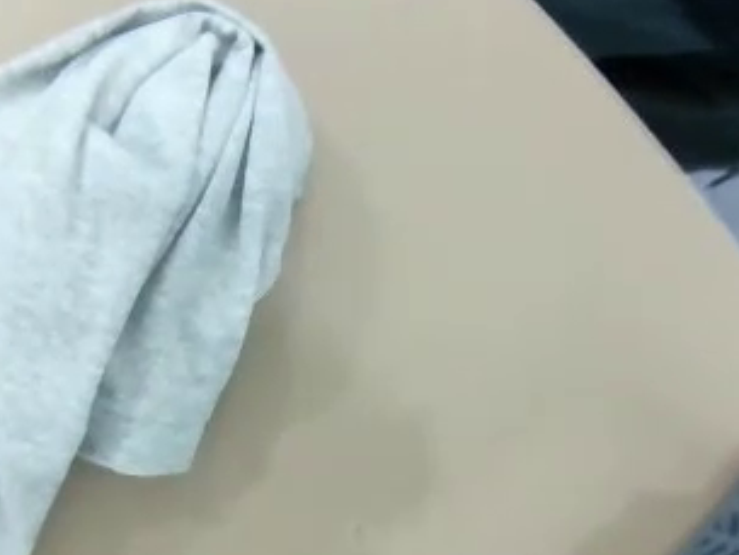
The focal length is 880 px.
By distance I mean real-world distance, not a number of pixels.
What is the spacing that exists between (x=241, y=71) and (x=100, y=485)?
15.3 centimetres

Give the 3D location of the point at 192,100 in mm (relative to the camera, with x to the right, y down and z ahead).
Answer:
(-54, -56, 269)

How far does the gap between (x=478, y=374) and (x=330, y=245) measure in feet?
0.249

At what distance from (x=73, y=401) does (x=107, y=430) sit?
1.8cm

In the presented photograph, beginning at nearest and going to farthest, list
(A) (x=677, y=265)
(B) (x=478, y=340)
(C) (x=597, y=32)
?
1. (B) (x=478, y=340)
2. (A) (x=677, y=265)
3. (C) (x=597, y=32)

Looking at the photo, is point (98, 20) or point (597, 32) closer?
point (98, 20)

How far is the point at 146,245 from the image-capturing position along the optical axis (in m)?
0.260

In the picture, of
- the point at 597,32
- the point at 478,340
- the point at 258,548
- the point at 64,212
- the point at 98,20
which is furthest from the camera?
the point at 597,32

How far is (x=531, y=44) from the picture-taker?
0.359 metres

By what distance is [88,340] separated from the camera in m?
0.256

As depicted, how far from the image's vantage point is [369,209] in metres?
0.335

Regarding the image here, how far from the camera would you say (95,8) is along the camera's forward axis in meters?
0.317

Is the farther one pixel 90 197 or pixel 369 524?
pixel 369 524

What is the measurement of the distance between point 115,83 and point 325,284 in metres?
0.108

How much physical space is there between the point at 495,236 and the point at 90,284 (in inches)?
6.35

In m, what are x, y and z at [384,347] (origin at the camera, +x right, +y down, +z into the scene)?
(0.006, 0.026, 0.332)

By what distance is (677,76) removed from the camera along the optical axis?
0.559 metres

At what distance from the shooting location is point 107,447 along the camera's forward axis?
27.2cm

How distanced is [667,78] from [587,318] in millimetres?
291

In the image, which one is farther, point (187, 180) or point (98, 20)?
point (98, 20)

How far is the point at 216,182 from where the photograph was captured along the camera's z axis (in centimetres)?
27.1

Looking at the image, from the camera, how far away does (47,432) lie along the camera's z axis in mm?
259

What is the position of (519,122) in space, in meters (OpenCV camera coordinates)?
(0.061, -0.064, 0.354)
